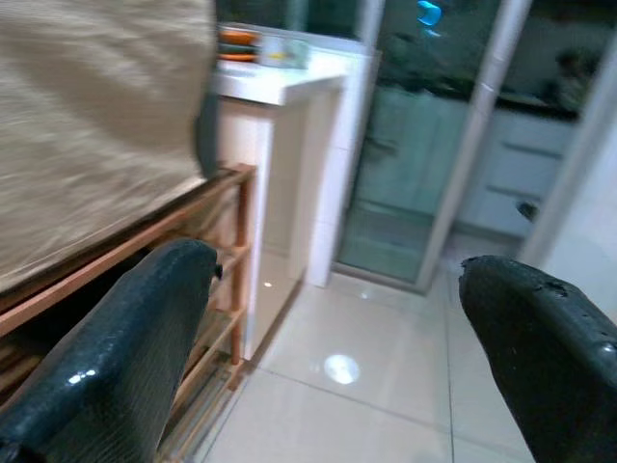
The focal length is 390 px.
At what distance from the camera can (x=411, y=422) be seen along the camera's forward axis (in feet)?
3.294

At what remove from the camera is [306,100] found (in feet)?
2.969

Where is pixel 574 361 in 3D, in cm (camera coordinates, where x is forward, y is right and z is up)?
(6.4, 4.3, -2.2)

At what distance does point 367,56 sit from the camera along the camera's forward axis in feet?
3.704

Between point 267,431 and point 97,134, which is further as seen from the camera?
point 267,431

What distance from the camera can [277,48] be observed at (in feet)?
3.330

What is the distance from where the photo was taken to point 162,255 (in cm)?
8.1

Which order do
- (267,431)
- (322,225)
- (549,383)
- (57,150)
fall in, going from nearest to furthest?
(549,383) < (57,150) < (267,431) < (322,225)

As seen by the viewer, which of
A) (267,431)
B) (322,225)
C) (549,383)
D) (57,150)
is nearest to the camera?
(549,383)

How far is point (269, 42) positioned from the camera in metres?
1.009

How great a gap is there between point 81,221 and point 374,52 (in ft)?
3.376

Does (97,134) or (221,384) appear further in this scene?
(221,384)

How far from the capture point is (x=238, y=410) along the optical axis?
98.6cm

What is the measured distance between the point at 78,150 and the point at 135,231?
0.482ft

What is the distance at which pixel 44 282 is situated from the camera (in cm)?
38.4

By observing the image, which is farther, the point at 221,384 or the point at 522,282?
the point at 221,384

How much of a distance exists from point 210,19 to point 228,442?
0.874 meters

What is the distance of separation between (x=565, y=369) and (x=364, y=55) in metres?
1.189

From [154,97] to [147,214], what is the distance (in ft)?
0.471

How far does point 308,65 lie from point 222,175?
57.5 centimetres

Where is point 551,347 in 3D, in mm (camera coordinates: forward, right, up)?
(69, 43, -21)

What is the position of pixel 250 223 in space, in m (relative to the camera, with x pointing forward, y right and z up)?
(0.846, -0.125, 0.007)

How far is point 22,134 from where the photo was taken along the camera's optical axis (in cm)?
32.9
